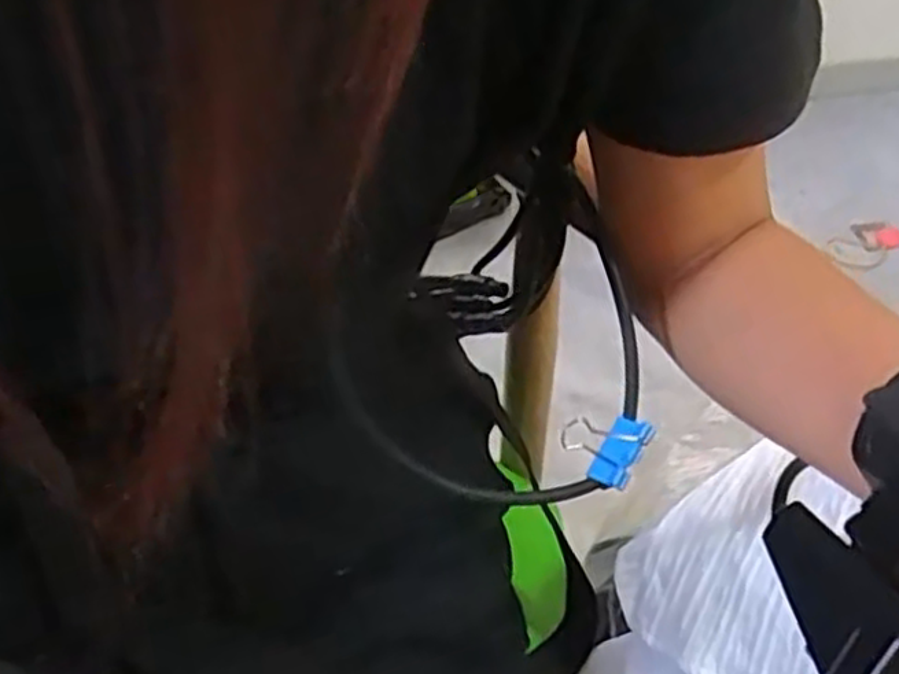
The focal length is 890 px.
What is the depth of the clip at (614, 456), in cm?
31.3
